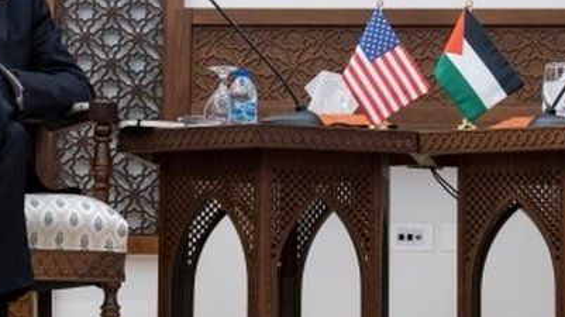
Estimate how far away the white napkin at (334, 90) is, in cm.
490.2
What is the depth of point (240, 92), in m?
4.684
